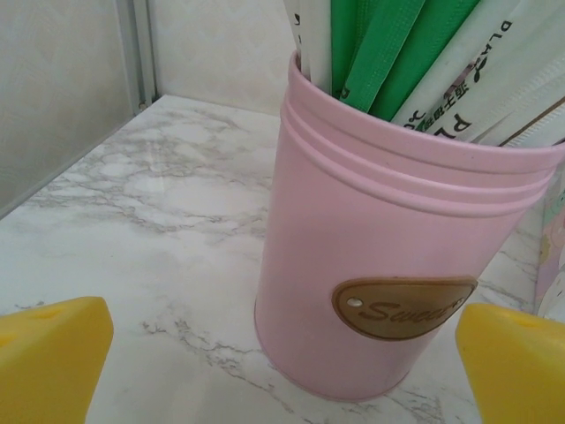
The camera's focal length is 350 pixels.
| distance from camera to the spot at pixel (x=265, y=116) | 45.6 centimeters |
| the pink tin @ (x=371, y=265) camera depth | 12.1 centimeters |
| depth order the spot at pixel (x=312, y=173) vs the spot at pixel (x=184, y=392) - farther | the spot at pixel (x=184, y=392) |
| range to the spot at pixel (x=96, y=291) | 22.0 centimeters |
